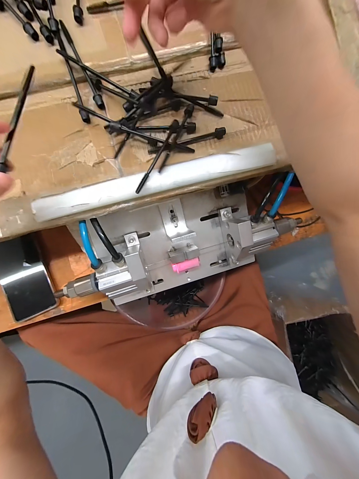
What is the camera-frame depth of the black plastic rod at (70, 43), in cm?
21.5
